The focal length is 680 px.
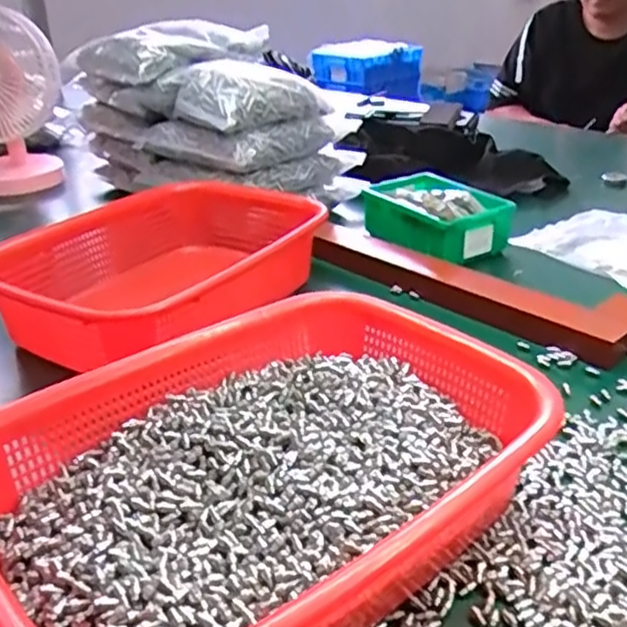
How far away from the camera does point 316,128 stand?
812 mm

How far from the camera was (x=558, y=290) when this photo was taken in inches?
26.59

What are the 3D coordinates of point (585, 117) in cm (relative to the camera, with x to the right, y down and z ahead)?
(75.6, -54.5, 190.1)

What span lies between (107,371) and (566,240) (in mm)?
517

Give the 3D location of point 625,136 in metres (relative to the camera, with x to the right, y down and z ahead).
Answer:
(0.803, -0.454, 1.758)

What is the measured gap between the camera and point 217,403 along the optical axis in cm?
40.7

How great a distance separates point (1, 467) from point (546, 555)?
285mm

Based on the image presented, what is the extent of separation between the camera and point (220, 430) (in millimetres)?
386

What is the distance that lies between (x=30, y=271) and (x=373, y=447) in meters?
0.389

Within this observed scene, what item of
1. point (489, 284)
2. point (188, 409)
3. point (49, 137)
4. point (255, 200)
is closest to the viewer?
point (188, 409)

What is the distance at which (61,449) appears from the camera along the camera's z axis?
0.379m

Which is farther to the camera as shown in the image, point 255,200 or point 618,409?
point 255,200

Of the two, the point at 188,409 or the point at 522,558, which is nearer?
the point at 522,558

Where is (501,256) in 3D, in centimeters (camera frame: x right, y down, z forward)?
(19.8, -6.0, 71.9)

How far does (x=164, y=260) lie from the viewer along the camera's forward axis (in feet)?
2.373

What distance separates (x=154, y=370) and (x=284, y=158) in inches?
16.93

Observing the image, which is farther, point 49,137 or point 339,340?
point 49,137

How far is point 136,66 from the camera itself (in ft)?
2.496

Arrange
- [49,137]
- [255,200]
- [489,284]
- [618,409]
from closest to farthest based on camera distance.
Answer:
[618,409] → [489,284] → [255,200] → [49,137]

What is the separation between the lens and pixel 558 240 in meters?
0.721

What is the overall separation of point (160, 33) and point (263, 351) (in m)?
0.518

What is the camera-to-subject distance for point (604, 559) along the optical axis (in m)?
0.345

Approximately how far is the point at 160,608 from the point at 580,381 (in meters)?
0.347
